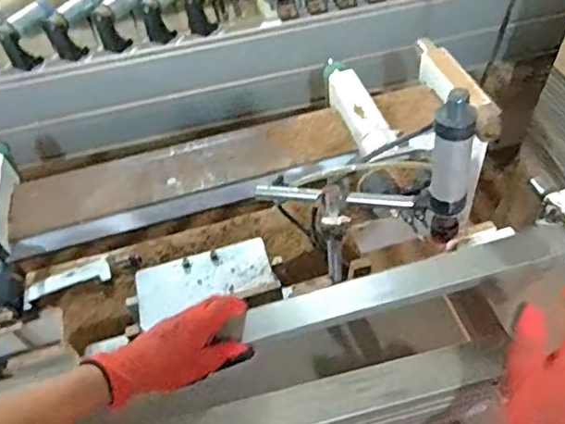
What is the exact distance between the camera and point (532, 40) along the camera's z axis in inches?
69.28

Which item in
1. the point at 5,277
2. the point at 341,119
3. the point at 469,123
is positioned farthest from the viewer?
the point at 341,119

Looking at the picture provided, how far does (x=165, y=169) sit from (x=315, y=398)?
1.952 feet

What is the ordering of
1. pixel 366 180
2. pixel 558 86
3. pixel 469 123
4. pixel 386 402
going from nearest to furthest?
1. pixel 386 402
2. pixel 469 123
3. pixel 366 180
4. pixel 558 86

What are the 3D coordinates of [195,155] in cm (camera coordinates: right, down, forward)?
(-16.9, -11.1, 104.0)

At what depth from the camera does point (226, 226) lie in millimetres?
1245

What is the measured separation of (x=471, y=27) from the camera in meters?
1.481

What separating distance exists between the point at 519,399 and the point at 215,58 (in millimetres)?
1213

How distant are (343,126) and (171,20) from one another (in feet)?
1.914

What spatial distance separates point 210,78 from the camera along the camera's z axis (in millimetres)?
1487

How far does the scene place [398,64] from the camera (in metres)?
1.542

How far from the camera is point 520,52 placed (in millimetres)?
1798

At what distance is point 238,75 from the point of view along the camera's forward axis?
4.911 feet

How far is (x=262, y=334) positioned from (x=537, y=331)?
0.294 meters

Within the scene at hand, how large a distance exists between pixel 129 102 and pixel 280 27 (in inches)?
18.16

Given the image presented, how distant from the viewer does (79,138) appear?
4.940 feet

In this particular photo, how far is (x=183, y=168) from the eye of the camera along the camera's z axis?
100.9 cm

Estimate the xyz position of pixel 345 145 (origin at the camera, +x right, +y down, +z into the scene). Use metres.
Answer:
(0.123, -0.129, 1.030)

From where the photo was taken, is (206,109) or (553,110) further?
(206,109)

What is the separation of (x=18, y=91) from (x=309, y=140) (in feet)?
2.585

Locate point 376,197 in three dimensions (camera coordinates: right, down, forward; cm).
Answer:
(13.2, -2.0, 73.6)

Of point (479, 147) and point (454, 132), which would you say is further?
point (479, 147)

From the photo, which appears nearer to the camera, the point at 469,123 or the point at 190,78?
the point at 469,123
